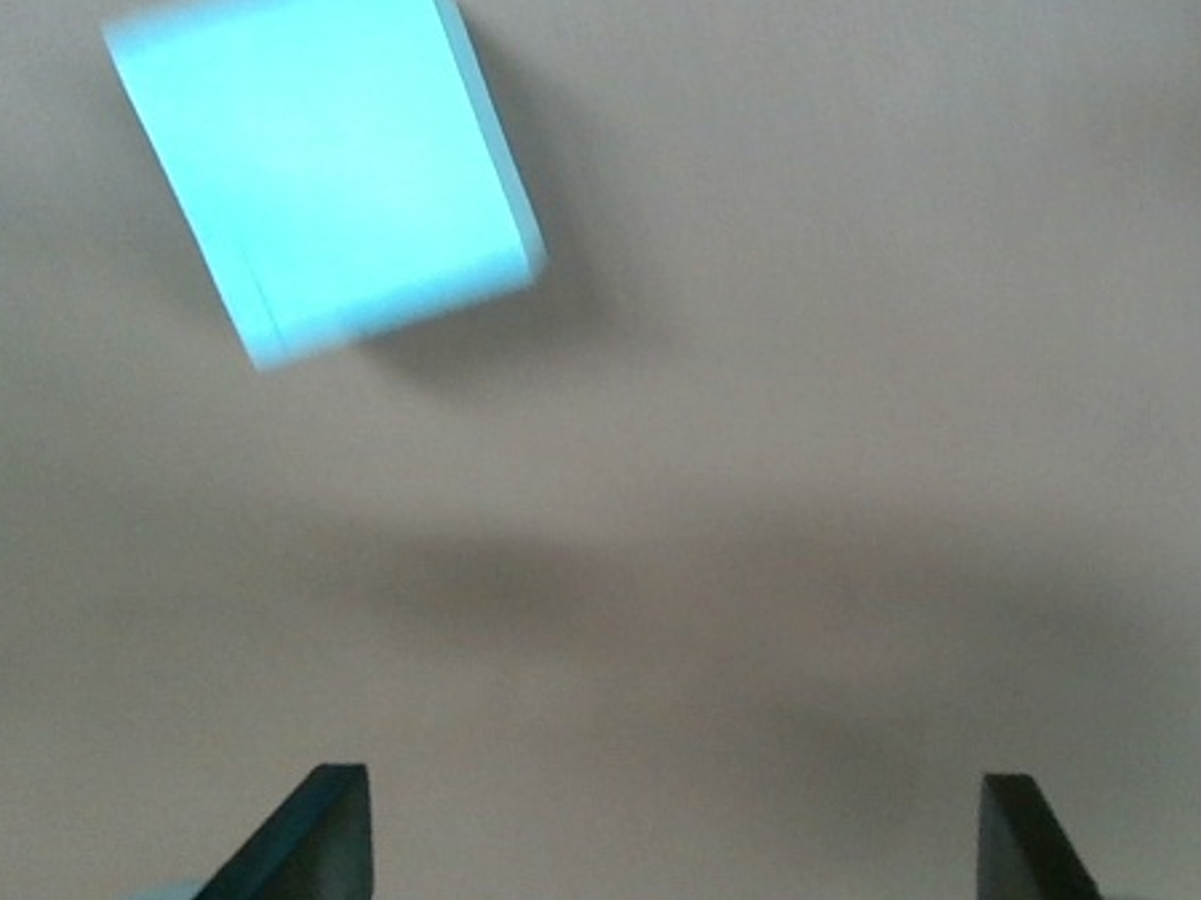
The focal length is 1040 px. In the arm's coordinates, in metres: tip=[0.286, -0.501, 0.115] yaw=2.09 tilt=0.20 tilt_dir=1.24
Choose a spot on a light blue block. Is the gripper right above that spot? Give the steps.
Light blue block: at (318, 142)
Where the gripper would land: (646, 561)
Error right in the picture ≈ -0.059 m
Error up in the picture ≈ 0.107 m
Picture right, in the arm's axes = (cos(yaw), sin(yaw)) = (cos(2.09), sin(2.09)) = (-0.496, 0.868)
Picture up, in the arm's axes = (-sin(yaw), cos(yaw)) = (-0.868, -0.496)
Move = error right · picture right + error up · picture up = -0.059 · (-0.496, 0.868) + 0.107 · (-0.868, -0.496) = (-0.064, -0.104) m
New position = tip + move = (0.286, -0.501) + (-0.064, -0.104) = (0.222, -0.605) m
Length of the move = √((-0.064)² + (-0.104)²) = 0.122 m
Lined up (within 0.02 m)? 0.122 ≥ 0.02, so no
